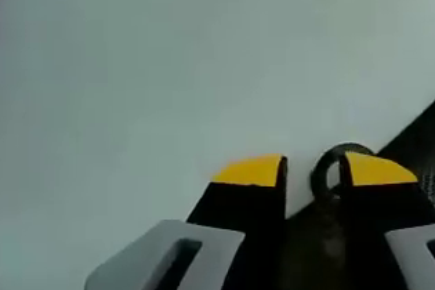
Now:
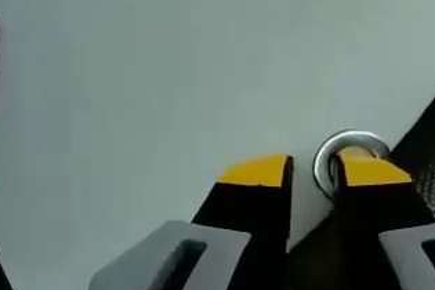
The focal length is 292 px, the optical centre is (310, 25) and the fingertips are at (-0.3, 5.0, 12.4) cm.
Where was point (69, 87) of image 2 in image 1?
[66, 44]
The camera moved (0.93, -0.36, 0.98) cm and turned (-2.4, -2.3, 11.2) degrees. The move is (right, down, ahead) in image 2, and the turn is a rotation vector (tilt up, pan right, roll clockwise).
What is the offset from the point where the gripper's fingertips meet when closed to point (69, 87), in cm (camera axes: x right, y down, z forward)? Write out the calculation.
Same point in image 1: (66, 44)
Lens distortion: too large to triangulate
Estimated depth ≈ 14.4 cm
Right of the camera ≈ -16.2 cm
Down from the camera ≈ 4.2 cm
Offset = (right, down, depth) - fingertips = (-16.2, 4.2, 14.4) - (-0.3, 5.0, 12.4) = (-15.9, -0.8, 2.0) cm
Would closing now pinch that exact spot? no
